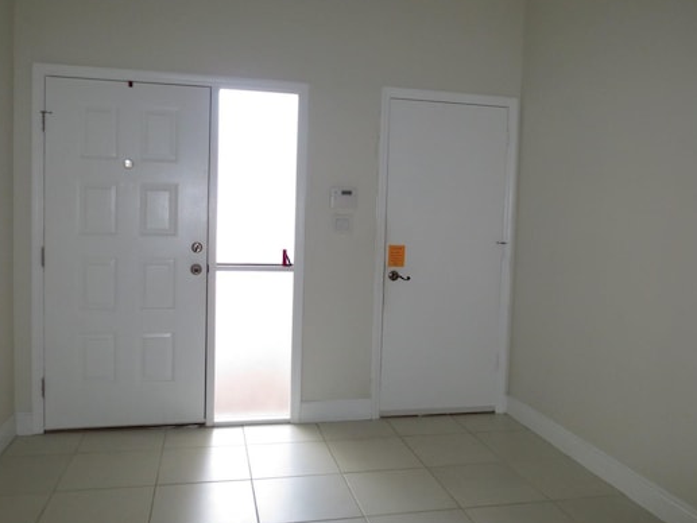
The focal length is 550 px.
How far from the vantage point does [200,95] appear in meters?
3.26

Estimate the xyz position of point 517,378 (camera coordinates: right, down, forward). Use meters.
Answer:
(1.14, 0.79, 3.74)

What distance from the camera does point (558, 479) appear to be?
114 inches

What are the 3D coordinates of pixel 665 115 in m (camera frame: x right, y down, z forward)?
(1.48, -0.68, 2.52)

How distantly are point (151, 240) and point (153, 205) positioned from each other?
212 mm

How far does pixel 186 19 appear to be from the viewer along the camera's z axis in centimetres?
320

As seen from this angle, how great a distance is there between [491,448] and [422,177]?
5.65ft

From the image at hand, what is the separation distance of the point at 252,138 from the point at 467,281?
173 cm

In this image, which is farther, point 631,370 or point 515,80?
point 515,80

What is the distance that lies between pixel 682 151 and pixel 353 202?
1812mm

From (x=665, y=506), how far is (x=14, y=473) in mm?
3135

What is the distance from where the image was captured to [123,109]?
10.4 feet

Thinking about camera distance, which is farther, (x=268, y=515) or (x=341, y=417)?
(x=341, y=417)

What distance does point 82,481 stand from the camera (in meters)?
2.72

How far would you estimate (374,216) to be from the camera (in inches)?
139

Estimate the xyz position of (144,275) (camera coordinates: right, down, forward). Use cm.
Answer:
(-123, 8, 331)

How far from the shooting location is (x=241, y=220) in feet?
12.2

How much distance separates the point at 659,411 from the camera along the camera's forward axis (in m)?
2.58

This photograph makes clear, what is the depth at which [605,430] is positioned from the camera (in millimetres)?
2919

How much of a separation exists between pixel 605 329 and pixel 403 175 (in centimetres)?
151
